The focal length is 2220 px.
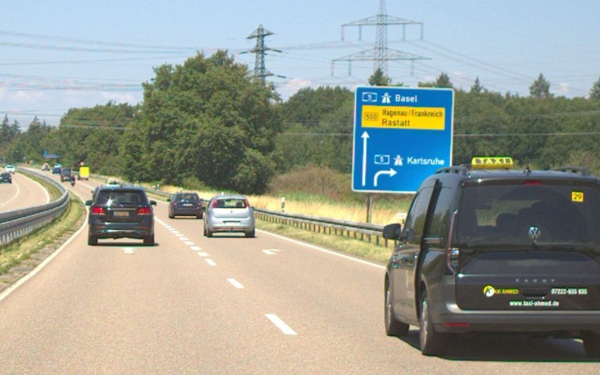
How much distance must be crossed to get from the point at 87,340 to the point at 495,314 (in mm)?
4327

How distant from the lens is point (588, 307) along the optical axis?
19.7 meters

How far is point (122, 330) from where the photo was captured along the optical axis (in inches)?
916

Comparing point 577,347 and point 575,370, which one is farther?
point 577,347

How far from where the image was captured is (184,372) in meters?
18.3

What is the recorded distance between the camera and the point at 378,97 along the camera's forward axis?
2947 inches

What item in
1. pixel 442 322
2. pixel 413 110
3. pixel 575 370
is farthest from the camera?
pixel 413 110

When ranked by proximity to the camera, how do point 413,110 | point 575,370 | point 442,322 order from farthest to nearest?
point 413,110 → point 442,322 → point 575,370

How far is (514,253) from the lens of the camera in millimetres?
19767

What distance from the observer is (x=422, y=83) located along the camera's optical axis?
74843 mm

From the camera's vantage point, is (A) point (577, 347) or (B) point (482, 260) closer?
(B) point (482, 260)

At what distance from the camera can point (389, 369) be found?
19013 millimetres

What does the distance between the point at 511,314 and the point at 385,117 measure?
55380mm

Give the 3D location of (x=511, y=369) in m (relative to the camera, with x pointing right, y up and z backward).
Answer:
(1.81, -1.55, -19.20)

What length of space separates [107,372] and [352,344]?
12.7ft

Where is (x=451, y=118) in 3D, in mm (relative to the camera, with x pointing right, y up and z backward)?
(5058, 2294, -74844)

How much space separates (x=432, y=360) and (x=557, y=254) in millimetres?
1458

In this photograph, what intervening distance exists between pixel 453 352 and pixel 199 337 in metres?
2.99

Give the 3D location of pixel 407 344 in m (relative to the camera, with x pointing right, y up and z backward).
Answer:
(1.05, -1.53, -21.88)

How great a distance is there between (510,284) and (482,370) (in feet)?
3.25

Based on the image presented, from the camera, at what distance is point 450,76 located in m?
75.1

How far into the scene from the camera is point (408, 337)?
75.6 ft
